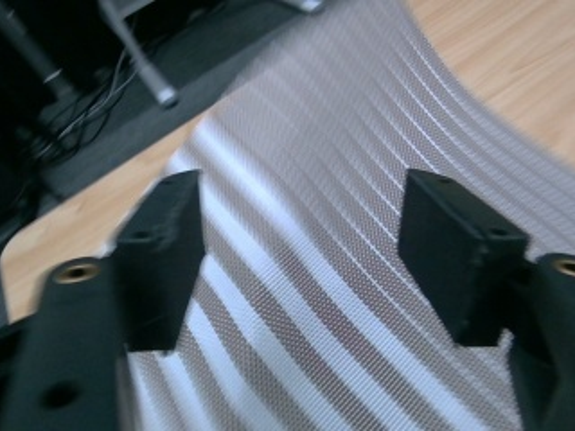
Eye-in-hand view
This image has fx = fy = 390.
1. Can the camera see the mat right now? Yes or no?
Yes
